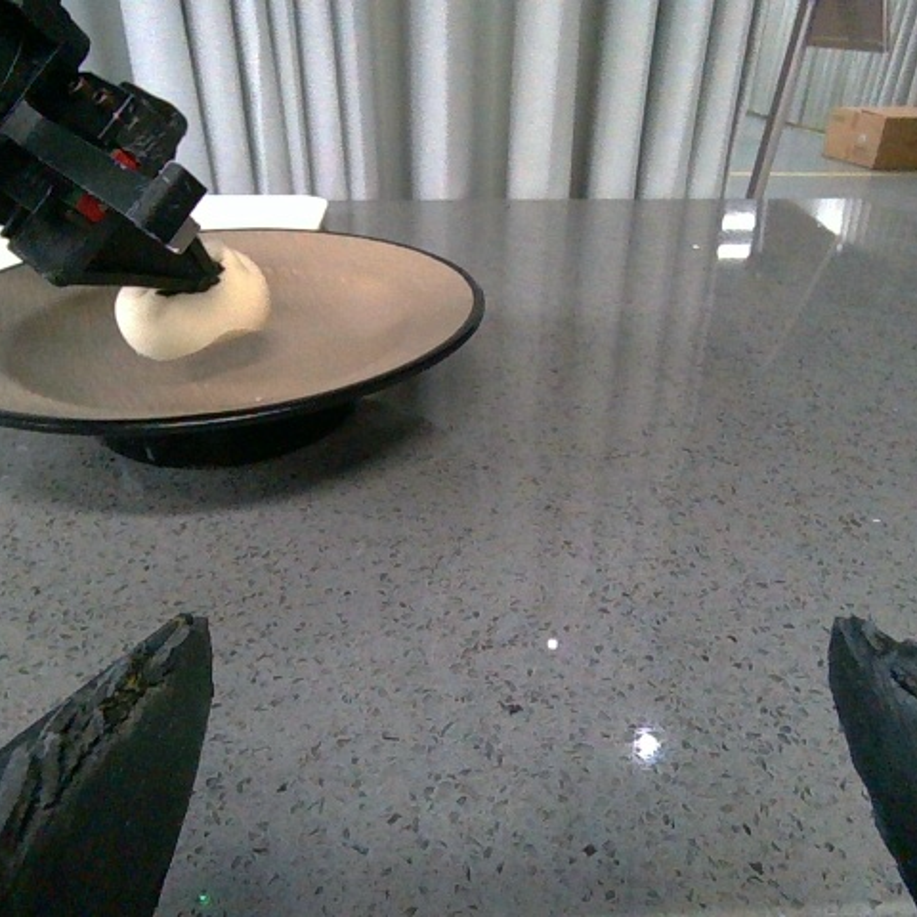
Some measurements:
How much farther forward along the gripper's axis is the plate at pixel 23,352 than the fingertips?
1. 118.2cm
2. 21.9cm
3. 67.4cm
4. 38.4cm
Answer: 2
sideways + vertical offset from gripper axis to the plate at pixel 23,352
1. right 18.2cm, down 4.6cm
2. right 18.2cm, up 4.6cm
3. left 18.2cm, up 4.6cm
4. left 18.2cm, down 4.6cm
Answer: 4
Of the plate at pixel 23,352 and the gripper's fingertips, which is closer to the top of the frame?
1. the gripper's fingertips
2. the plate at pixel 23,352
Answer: 2
